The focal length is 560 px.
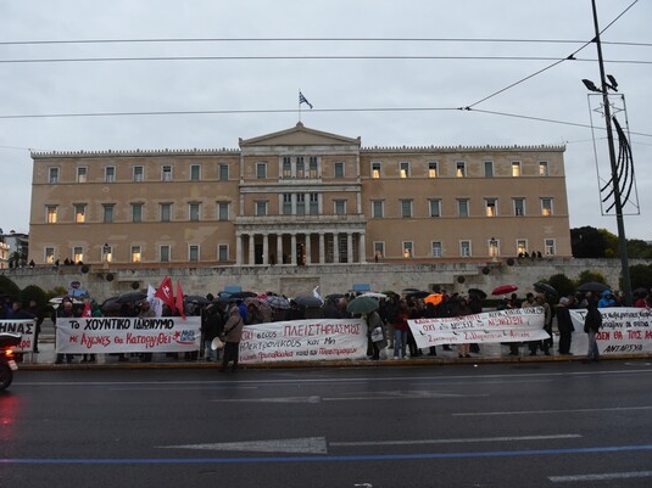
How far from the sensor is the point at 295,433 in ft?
20.8

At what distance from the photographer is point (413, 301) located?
16.0m

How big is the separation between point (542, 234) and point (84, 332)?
52263 millimetres

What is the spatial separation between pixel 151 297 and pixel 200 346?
7.09 ft

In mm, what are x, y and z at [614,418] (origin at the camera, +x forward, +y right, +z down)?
(7055, 3616, 2182)

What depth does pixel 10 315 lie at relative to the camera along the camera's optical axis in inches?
577

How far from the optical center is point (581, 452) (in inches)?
217

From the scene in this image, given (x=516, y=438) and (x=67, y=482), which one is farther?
(x=516, y=438)

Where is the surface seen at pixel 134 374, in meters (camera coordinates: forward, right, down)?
(12.53, -4.29, 2.92)

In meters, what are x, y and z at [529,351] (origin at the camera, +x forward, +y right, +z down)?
(15.78, 5.70, 3.01)

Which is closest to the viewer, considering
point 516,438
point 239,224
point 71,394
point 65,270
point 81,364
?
point 516,438

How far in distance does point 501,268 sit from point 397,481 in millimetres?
39497

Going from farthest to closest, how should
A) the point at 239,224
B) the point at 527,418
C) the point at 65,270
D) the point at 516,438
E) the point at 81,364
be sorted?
1. the point at 239,224
2. the point at 65,270
3. the point at 81,364
4. the point at 527,418
5. the point at 516,438

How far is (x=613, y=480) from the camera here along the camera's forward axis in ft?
15.3

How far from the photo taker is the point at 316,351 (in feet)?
46.5

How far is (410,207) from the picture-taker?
58.3 m

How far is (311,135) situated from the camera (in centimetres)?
5771

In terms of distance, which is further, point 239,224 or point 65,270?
point 239,224

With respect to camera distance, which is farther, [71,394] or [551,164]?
[551,164]

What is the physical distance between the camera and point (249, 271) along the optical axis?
41.8 metres

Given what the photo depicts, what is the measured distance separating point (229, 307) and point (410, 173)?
4634cm

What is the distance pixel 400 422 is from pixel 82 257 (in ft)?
182

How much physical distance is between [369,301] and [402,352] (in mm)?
1645
